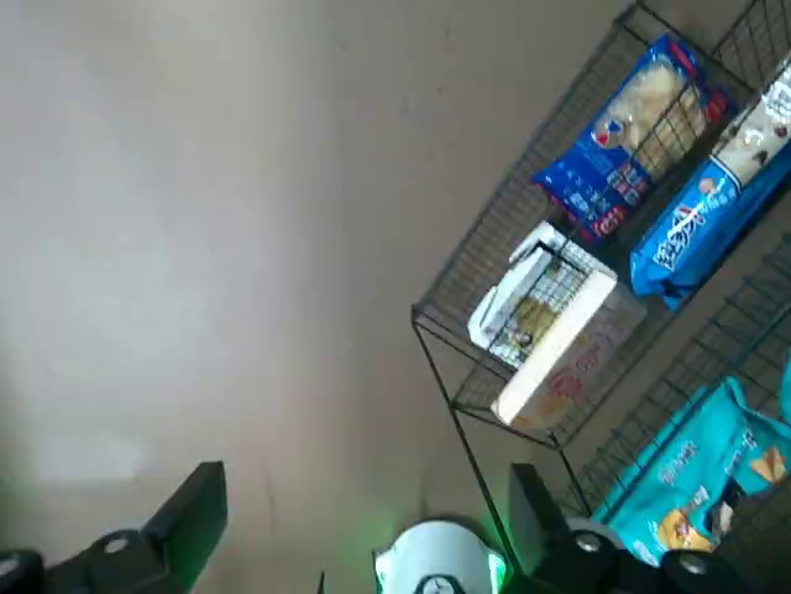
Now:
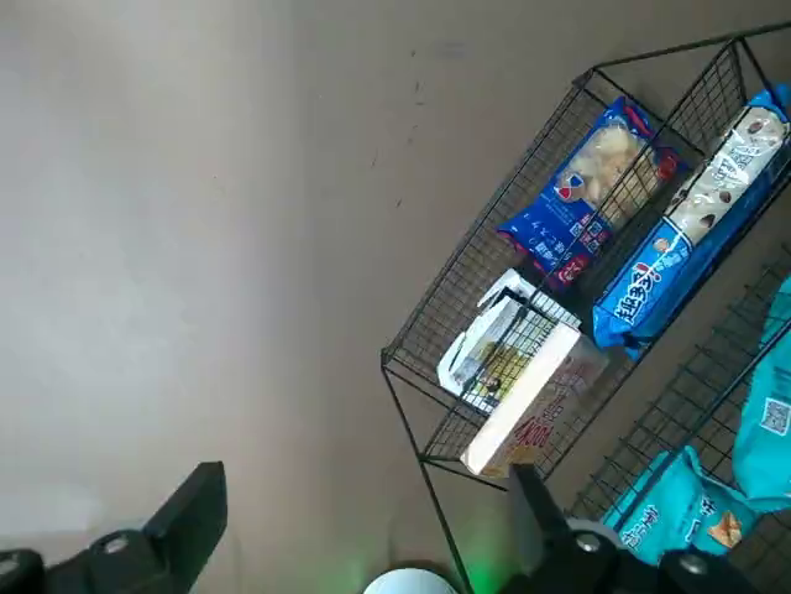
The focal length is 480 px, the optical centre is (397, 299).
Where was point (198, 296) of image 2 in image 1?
[230, 253]
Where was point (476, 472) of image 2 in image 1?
[507, 422]
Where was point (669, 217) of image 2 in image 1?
[716, 156]
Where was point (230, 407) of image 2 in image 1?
[264, 362]
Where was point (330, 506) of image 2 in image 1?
[362, 459]
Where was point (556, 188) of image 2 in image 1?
[594, 135]
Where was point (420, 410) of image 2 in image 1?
[451, 361]
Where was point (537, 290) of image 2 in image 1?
[569, 242]
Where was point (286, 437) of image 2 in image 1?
[318, 391]
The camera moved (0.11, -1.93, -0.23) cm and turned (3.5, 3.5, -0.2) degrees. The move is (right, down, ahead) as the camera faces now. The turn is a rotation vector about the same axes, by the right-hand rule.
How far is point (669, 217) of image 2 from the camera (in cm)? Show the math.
Match in image 1: (716, 156)
Lens distortion: small
Without the rotation = (716, 156) rotated by (-3.5, -3.5, 0.2) degrees = (671, 193)
Disparity in y = 193 - 217 = -24 px
Pixels from centre = 193 - 299 = -106 px
Depth = (focal length × move down - pixels from centre × move ahead) / disparity = (480 × (-1.93) - (-106) × (-0.23)) / (-24) = (-926.4 - 24.38) / (-24) = -950.78 / (-24) = 39.6 cm
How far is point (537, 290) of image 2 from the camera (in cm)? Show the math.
Match in image 1: (569, 242)
Lens distortion: small
Without the rotation = (569, 242) rotated by (-3.5, -3.5, 0.2) degrees = (536, 273)
Disparity in y = 273 - 290 = -17 px
Pixels from centre = 273 - 299 = -26 px
Depth = (focal length × move down - pixels from centre × move ahead) / disparity = (480 × (-1.93) - (-26) × (-0.23)) / (-17) = (-926.4 - 5.98) / (-17) = -932.38 / (-17) = 54.8 cm
